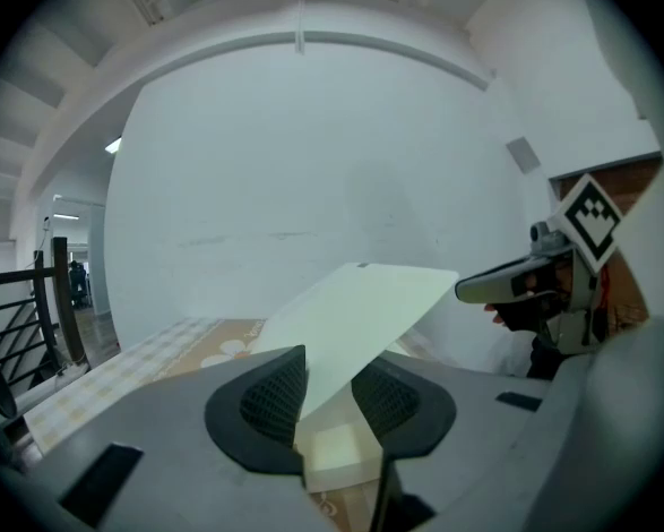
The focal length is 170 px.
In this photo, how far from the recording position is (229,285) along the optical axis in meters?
0.533

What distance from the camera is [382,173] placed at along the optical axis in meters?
0.561

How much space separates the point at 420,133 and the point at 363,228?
50.2cm

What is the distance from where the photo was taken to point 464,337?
0.648 metres

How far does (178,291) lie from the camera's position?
1.679 ft

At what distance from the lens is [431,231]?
0.595 m

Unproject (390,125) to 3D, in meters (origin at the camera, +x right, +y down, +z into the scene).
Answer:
(0.238, -0.563, 0.550)

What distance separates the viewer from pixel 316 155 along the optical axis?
20.96 inches

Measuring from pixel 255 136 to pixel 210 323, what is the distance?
0.684m

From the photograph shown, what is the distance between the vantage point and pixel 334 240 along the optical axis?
56.0 cm

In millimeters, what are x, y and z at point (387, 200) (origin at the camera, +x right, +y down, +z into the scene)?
(197, -231, 569)

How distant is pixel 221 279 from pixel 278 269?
0.698 ft

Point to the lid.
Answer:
(359, 311)

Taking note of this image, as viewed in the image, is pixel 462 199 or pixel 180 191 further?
pixel 462 199

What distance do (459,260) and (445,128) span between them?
611 mm

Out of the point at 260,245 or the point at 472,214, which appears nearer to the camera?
the point at 260,245

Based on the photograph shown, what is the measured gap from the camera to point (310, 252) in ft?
1.819
